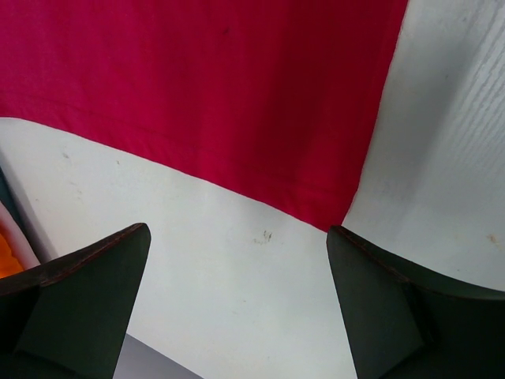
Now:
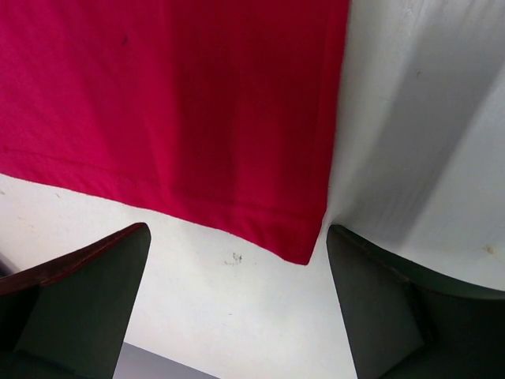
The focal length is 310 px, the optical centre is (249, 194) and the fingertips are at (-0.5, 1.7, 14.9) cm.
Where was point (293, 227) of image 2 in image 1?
[327, 202]
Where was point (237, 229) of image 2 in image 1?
[275, 202]
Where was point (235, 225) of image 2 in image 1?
[275, 198]
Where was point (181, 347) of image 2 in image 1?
[186, 340]
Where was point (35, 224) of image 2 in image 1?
[84, 190]
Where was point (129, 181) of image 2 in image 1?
[190, 149]
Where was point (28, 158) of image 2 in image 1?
[107, 123]
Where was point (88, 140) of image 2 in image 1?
[166, 111]
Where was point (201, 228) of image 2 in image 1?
[241, 201]
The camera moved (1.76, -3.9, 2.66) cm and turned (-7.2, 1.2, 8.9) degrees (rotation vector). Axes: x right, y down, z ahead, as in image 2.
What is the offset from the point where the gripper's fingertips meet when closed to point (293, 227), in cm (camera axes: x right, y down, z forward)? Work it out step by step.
Same point in image 1: (327, 202)
Lens distortion: small
Without the rotation = (327, 202) rotated by (7.2, -1.2, -8.9) degrees = (318, 151)
Shift in y = 151 - 227 = -76 px
Pixels from centre = 151 - 194 = -43 px
Depth = (focal length · move down - pixels from centre · move ahead) / shift = (310 · (-3.9) - (-43) · 2.66) / (-76) = (-1209 - (-114.38)) / (-76) = -1094.62 / (-76) = 14.4 cm
Right of the camera = (x - centre x) · depth / focal length = (293 - 249) · 14.4 / 310 = 2.0 cm
Down from the camera = (y - centre y) · depth / focal length = (227 - 194) · 14.4 / 310 = 1.5 cm
Offset = (right, down, depth) - fingertips = (2.0, 1.5, 14.4) - (-0.5, 1.7, 14.9) = (2.5, -0.2, -0.5) cm
If I closed now, would that point be between the fingertips? maybe
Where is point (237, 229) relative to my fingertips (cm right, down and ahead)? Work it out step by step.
Same point in image 1: (275, 202)
Lens distortion: small
Without the rotation = (275, 202) rotated by (7.2, -1.2, -8.9) degrees = (267, 159)
Shift in y = 159 - 229 = -70 px
Pixels from centre = 159 - 194 = -35 px
Depth = (focal length · move down - pixels from centre · move ahead) / shift = (310 · (-3.9) - (-35) · 2.66) / (-70) = (-1209 - (-93.1)) / (-70) = -1115.9 / (-70) = 15.9 cm
Right of the camera = (x - centre x) · depth / focal length = (237 - 249) · 15.9 / 310 = -0.6 cm
Down from the camera = (y - centre y) · depth / focal length = (229 - 194) · 15.9 / 310 = 1.8 cm
Offset = (right, down, depth) - fingertips = (-0.6, 1.8, 15.9) - (-0.5, 1.7, 14.9) = (-0.1, 0.1, 1.0) cm
If I closed now, would that point be between the fingertips? maybe
